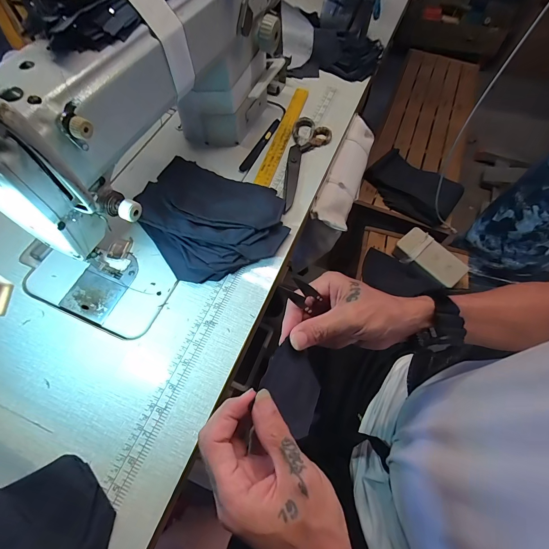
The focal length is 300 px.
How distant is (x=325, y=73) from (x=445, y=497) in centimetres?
69.2

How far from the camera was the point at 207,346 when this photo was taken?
35.7 cm

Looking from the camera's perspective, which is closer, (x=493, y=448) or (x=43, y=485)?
(x=493, y=448)

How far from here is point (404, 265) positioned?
76.1cm

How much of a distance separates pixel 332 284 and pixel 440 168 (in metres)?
0.94

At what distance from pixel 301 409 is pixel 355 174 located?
1.343ft

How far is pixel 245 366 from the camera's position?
1.05 meters

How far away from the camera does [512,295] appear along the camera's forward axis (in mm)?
341

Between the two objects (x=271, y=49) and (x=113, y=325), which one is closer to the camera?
(x=113, y=325)

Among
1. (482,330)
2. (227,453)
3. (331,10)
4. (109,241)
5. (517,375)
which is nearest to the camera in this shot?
(227,453)

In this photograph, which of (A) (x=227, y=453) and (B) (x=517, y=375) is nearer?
(A) (x=227, y=453)

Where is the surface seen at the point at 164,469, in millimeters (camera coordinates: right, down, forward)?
(-110, 195, 300)

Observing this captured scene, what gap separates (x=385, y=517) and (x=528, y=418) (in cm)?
27.2

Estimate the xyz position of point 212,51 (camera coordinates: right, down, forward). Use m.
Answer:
(-0.084, -0.303, 0.408)

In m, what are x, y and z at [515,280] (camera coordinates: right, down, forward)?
(0.754, 0.018, 0.943)

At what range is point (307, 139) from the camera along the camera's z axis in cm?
50.7

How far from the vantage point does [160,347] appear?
354 mm

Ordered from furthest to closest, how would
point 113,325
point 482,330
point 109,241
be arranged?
1. point 109,241
2. point 113,325
3. point 482,330

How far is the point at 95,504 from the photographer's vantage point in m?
0.28

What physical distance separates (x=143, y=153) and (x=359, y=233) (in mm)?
622

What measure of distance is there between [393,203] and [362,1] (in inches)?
18.27

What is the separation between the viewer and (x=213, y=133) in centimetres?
48.2

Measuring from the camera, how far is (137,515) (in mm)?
286
